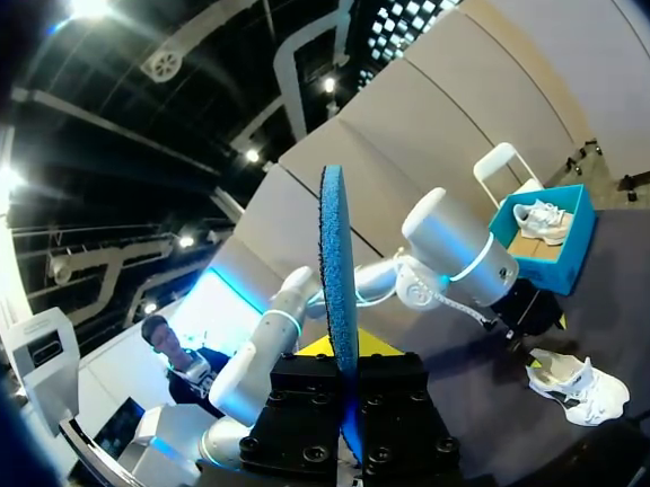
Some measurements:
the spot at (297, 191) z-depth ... 1.68 metres
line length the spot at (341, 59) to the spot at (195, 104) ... 3.43 metres
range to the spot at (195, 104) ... 3.55 metres
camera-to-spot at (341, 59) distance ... 4.39 metres
